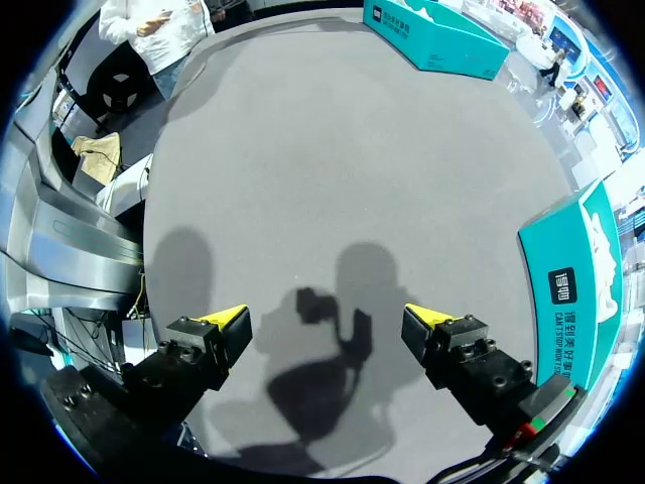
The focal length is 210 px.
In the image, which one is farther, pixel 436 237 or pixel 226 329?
pixel 436 237

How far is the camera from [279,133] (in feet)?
1.005

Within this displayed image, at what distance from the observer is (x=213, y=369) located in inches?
2.49

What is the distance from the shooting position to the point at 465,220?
0.259 meters

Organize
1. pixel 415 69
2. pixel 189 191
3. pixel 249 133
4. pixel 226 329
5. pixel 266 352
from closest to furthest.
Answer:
1. pixel 226 329
2. pixel 266 352
3. pixel 189 191
4. pixel 249 133
5. pixel 415 69

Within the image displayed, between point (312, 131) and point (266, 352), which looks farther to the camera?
point (312, 131)

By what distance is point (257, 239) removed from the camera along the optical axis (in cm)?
26.1

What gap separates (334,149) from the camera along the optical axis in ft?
0.965

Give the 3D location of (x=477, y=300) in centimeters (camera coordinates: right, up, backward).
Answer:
(20.5, -9.3, -22.8)

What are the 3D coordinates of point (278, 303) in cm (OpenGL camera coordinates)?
(-5.8, -8.3, -24.0)

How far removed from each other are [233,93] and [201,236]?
0.308 m

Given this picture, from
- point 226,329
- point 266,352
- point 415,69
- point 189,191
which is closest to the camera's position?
point 226,329

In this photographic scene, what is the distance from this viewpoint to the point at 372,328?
8.99 inches

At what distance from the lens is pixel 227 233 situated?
0.868 feet

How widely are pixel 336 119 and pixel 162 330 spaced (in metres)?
0.430

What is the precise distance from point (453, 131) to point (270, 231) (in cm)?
34.9

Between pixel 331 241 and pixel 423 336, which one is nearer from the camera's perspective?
pixel 423 336

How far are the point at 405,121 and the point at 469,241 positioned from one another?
0.716ft

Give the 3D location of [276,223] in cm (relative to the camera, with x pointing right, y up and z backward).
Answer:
(-6.4, 1.2, -26.6)

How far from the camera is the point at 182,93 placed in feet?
1.209

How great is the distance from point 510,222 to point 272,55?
24.58 inches

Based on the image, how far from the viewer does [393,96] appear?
1.074 feet

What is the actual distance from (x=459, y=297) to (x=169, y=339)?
0.295 meters
